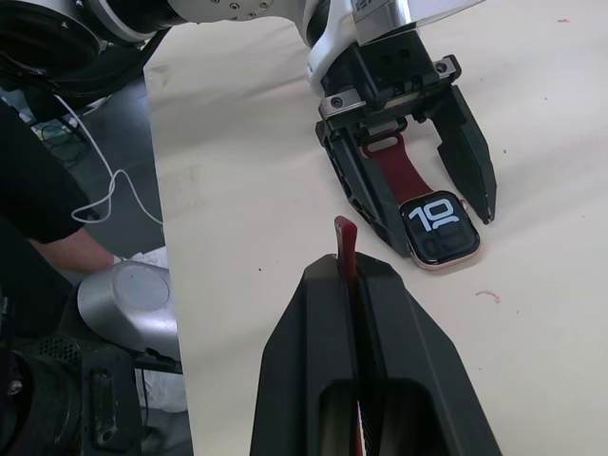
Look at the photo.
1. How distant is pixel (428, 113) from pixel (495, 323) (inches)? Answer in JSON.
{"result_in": 4.6}
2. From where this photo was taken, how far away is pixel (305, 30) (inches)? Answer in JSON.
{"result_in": 8.3}
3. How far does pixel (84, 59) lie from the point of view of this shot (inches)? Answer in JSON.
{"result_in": 9.9}
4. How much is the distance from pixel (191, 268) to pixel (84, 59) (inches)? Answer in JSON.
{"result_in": 6.5}
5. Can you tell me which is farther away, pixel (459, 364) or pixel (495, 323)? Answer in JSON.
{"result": "pixel (495, 323)"}
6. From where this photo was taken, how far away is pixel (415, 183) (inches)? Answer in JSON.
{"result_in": 8.2}
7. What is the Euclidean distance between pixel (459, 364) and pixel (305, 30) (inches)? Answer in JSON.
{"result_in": 7.8}
